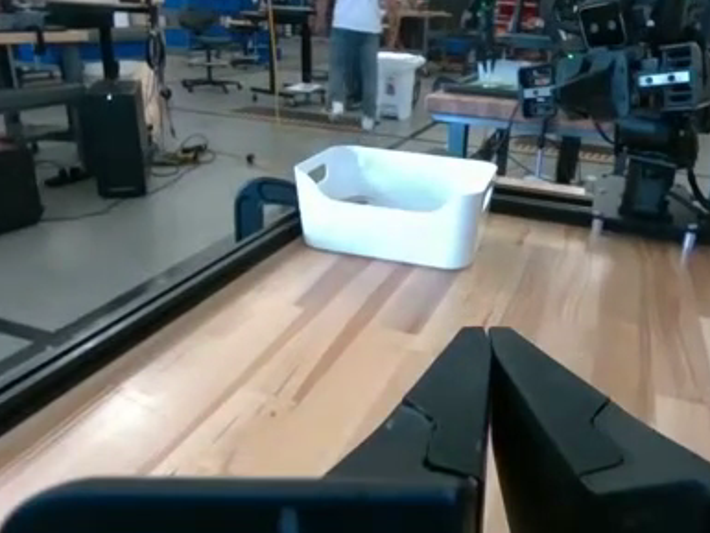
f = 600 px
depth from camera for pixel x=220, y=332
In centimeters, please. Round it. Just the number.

47

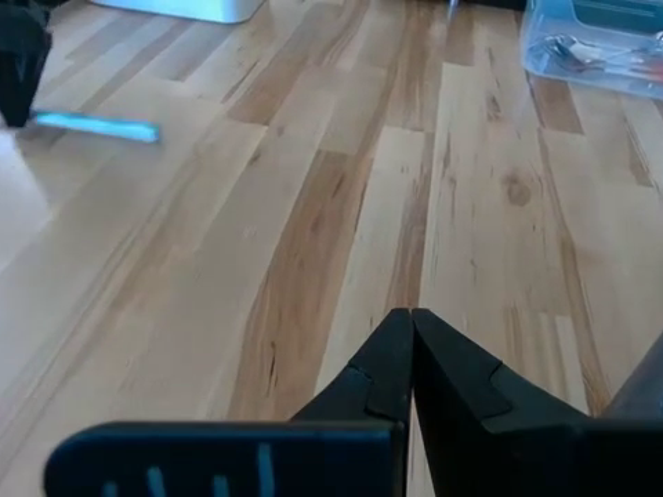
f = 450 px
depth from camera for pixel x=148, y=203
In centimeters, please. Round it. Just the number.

29

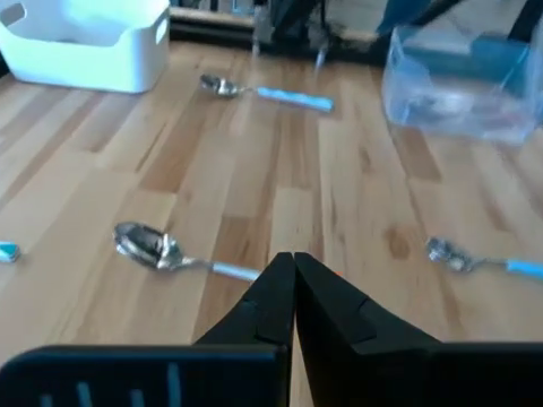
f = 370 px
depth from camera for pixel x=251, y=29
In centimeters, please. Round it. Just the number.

63

